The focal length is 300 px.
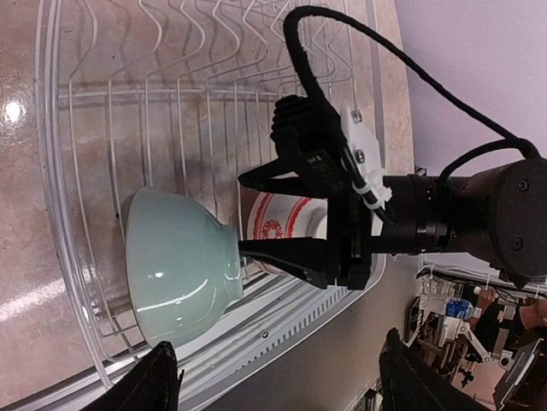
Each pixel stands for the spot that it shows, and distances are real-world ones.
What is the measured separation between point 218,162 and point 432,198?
20.3 centimetres

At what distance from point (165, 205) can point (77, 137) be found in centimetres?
10.5

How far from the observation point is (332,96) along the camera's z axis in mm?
418

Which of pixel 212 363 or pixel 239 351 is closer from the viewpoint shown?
pixel 212 363

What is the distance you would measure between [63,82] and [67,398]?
279 millimetres

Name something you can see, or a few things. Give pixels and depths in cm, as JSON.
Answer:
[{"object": "green bowl", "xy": [175, 274], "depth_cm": 16.1}]

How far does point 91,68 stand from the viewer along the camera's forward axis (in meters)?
0.20

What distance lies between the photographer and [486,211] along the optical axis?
116 mm

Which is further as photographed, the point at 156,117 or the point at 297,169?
the point at 156,117

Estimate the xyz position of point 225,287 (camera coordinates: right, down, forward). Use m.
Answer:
(-0.031, 0.050, 0.182)

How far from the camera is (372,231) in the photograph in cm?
17.6

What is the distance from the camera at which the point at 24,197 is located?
173mm

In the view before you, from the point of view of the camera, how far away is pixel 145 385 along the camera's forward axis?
6.9 cm

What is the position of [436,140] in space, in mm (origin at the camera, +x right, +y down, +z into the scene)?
(413, -166, 683)

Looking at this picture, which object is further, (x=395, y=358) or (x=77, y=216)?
(x=77, y=216)

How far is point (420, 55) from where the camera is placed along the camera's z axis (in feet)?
2.08

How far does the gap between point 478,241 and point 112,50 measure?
294 mm

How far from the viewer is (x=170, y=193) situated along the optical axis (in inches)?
7.46
